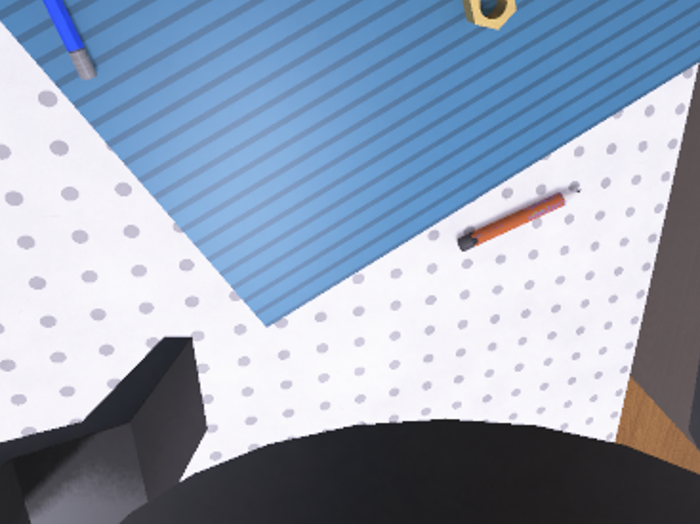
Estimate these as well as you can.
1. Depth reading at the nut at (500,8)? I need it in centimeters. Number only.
32.1
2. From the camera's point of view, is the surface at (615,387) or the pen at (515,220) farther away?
surface at (615,387)
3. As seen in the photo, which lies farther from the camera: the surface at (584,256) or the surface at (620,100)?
surface at (584,256)
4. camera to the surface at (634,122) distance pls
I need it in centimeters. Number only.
38.4
